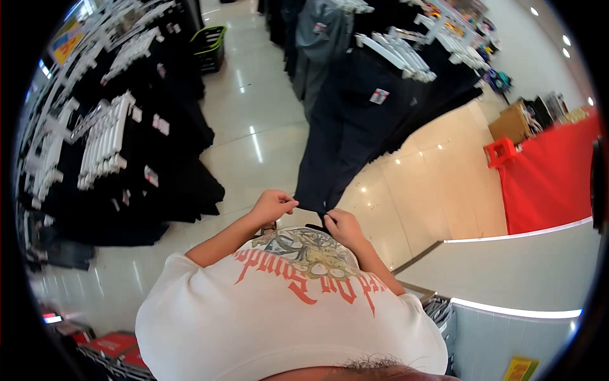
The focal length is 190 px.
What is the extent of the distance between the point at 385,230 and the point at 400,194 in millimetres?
407

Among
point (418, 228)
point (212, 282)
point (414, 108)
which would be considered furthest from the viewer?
point (418, 228)

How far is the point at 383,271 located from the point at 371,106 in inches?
25.33

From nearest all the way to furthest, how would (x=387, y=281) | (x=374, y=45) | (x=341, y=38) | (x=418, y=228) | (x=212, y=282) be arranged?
1. (x=212, y=282)
2. (x=387, y=281)
3. (x=374, y=45)
4. (x=341, y=38)
5. (x=418, y=228)

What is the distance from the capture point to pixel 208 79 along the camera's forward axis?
69.65 inches

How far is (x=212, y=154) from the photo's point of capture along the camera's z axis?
154.9cm

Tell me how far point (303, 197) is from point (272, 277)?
0.425 meters

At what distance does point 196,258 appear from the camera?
35.8 centimetres

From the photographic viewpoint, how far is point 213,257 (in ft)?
1.234

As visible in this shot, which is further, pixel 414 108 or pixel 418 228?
pixel 418 228

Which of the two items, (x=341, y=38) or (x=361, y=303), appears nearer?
(x=361, y=303)

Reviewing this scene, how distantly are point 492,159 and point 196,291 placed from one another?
3863mm

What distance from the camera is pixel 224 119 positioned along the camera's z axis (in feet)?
5.339

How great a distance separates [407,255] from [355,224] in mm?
1445

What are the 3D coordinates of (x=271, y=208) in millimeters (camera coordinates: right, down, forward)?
(-95, 56, 470)

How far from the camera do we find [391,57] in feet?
1.794

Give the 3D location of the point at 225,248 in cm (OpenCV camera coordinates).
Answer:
(-19.6, 14.5, 40.4)

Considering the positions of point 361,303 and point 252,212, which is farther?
point 252,212

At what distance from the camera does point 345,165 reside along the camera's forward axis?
2.634ft

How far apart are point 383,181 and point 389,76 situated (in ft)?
3.949

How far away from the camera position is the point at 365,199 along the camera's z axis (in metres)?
1.634

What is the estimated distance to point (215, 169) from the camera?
1495 millimetres

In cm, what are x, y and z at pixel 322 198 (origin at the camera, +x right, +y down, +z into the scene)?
(4.1, 4.0, 62.8)
